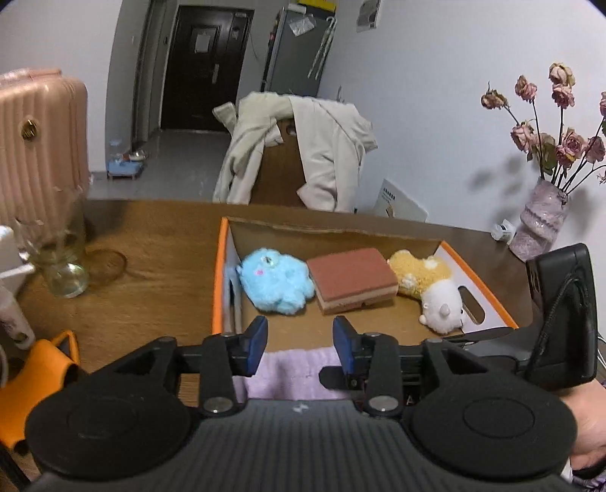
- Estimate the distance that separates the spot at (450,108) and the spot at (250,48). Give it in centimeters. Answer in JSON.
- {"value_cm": 375.3}
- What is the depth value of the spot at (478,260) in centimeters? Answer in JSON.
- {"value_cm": 55.8}
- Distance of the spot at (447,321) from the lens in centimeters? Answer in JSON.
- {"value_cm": 31.1}
